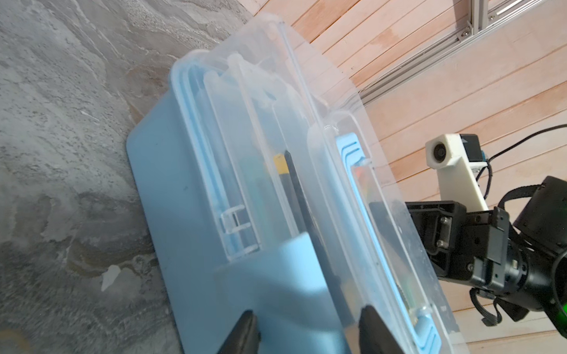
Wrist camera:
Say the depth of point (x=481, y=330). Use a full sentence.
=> Relative to the camera, point (x=481, y=330) sits at a depth of 56.5cm.
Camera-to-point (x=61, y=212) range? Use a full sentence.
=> Seen from the camera, point (x=61, y=212) lies at a depth of 14.6cm.
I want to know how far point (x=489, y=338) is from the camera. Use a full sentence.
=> The estimated depth of point (x=489, y=338) from the camera is 55.5cm.
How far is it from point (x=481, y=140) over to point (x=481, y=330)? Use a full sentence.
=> Point (x=481, y=330) lies at a distance from point (x=481, y=140) of about 42.0cm.
